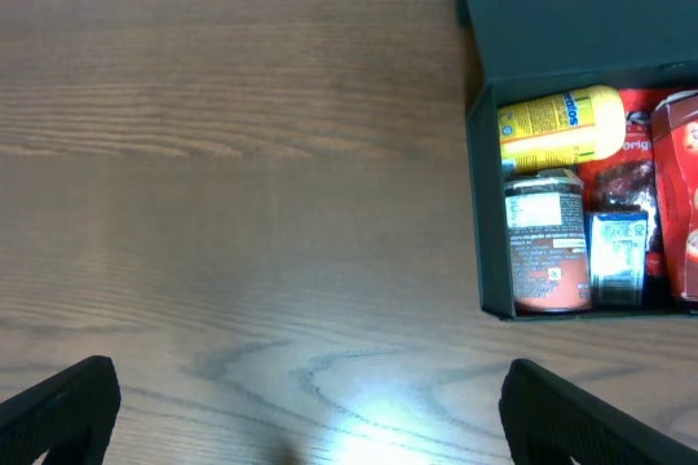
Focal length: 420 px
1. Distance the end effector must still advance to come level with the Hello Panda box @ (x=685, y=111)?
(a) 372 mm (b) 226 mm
(b)
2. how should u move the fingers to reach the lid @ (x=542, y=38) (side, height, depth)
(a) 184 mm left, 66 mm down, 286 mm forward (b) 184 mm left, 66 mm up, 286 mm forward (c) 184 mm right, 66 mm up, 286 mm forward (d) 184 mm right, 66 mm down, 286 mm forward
(c)
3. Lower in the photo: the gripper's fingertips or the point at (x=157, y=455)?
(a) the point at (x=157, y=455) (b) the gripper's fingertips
(a)
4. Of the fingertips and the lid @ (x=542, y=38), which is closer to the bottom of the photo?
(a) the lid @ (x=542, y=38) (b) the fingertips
(b)
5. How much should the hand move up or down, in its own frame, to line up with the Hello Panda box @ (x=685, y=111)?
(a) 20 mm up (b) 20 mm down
(a)
